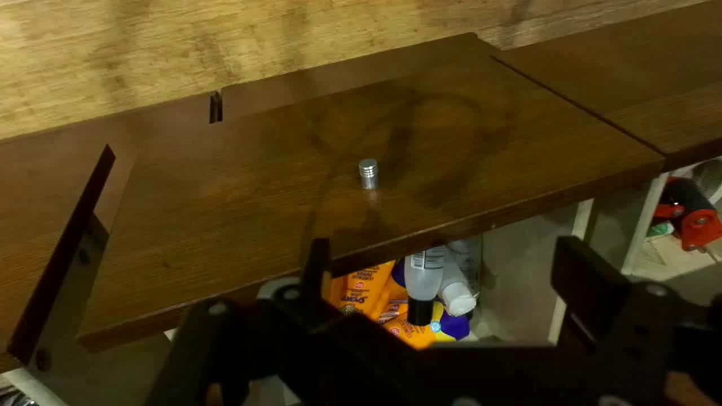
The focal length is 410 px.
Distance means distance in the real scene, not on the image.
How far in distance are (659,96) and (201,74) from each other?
1.051m

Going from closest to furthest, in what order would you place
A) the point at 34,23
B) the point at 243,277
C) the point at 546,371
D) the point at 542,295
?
the point at 546,371 → the point at 243,277 → the point at 542,295 → the point at 34,23

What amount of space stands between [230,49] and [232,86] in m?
0.094

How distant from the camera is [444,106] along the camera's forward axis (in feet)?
1.165

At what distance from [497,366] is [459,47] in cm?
118.9

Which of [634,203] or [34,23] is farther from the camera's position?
[34,23]

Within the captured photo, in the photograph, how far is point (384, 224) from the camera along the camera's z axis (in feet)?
0.820

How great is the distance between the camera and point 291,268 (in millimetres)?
230

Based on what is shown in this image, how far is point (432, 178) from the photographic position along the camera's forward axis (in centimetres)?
27.8

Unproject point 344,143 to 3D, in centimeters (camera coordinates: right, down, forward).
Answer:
(-1.4, -4.9, 33.0)

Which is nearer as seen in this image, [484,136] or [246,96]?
[484,136]

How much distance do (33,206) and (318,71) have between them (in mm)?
912

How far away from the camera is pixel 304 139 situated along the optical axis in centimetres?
34.4

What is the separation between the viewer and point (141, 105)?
1100 millimetres

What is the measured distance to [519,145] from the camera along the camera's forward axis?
0.960 feet

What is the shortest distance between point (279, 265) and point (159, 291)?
0.068 metres

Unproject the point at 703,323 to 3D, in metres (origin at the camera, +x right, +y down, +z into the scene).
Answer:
(0.090, 0.032, 0.110)

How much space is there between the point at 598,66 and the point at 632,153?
14.5cm

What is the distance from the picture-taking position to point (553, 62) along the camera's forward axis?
39.0 centimetres

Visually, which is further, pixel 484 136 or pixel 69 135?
pixel 69 135

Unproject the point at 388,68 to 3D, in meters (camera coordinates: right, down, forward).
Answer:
(0.067, -0.361, 1.091)

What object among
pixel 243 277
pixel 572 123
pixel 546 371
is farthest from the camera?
pixel 572 123

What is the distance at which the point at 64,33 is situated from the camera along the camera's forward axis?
0.971m
